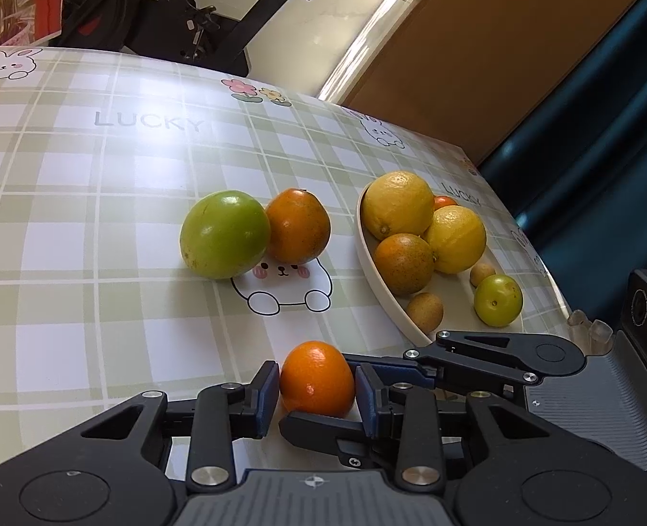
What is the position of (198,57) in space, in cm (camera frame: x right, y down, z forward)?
(-34.1, -57.9, 83.6)

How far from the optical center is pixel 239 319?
0.18 m

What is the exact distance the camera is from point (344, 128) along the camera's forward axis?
404 mm

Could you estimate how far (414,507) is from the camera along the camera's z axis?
0.05m

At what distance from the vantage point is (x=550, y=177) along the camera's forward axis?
1.965 feet

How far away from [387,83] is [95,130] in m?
0.55

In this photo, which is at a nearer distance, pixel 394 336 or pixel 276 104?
pixel 394 336

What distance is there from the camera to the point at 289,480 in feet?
0.18

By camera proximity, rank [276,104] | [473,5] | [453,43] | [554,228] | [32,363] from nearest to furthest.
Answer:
[32,363] → [276,104] → [473,5] → [453,43] → [554,228]

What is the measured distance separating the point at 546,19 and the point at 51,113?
741 millimetres

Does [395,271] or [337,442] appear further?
[395,271]

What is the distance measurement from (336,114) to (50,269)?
14.73 inches

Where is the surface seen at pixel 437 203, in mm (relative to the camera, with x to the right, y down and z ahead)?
(107, -56, 323)

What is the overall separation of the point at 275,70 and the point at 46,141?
1123 mm

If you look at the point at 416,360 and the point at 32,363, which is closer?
the point at 32,363

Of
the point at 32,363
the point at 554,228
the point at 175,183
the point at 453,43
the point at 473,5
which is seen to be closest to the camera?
the point at 32,363

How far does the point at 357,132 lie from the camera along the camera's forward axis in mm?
416

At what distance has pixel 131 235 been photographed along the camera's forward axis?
17.6 centimetres

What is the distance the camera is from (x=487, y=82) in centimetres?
56.9

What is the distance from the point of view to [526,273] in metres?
0.45

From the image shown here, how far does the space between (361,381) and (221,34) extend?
3.350 ft

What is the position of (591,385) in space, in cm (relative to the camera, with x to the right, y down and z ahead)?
(12.4, 5.4, 12.3)

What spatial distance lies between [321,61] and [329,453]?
4.082 feet
